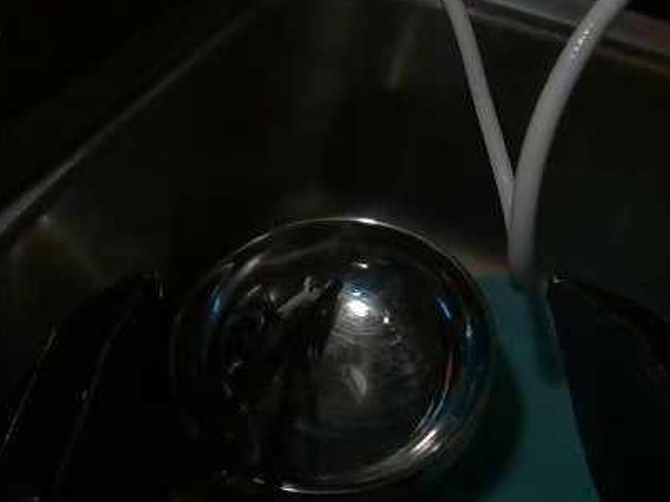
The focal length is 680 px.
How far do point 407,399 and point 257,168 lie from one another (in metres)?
0.174

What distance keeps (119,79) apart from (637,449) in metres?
0.261

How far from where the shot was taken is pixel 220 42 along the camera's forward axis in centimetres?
35.0

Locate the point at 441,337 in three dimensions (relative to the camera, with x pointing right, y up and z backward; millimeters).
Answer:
(61, -49, -399)

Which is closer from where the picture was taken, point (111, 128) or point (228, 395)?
point (111, 128)

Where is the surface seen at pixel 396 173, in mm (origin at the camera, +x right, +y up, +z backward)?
(44, 57, -488)

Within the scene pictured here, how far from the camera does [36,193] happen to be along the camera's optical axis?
0.251m

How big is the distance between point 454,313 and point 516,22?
180 millimetres

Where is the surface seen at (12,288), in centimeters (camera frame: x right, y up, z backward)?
(-11.7, -1.4, -24.1)

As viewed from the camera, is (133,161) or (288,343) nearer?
(133,161)

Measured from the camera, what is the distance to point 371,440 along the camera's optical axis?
0.374 metres

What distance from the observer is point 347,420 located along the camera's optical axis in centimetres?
38.6

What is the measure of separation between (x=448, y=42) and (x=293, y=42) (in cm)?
9.8

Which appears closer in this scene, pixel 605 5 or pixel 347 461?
pixel 605 5

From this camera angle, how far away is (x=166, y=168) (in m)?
0.336

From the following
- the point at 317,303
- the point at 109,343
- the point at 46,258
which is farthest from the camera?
the point at 317,303

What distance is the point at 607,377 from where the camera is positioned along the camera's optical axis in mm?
94

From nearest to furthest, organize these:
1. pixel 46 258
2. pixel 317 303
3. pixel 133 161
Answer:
pixel 46 258
pixel 133 161
pixel 317 303

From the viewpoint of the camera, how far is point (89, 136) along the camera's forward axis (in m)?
0.275

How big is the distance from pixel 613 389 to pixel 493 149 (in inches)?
13.96

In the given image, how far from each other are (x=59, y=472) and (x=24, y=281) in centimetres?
20.1

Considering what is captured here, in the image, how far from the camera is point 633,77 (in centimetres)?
39.9

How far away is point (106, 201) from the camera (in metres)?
0.294
